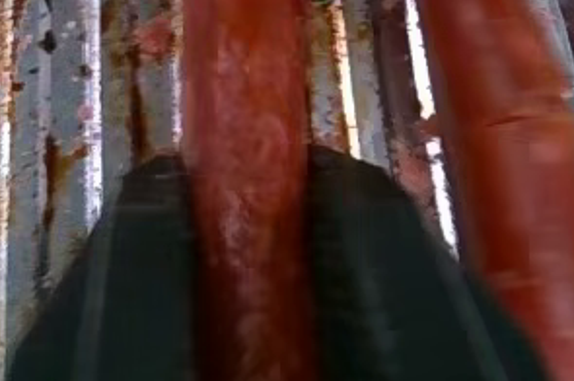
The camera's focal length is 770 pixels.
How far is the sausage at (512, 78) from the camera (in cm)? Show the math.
True size: about 1.7 cm
Edges: (442, 96), (561, 67)
Size in the image = sqrt((561 - 442)^2 + (96 - 67)^2) = 122 px
Depth = focal length * true size / size in the image = 770 * 1.7 / 122 = 10.7 cm
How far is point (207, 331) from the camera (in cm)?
7.9
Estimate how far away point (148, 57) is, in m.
0.111
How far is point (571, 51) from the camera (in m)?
0.121
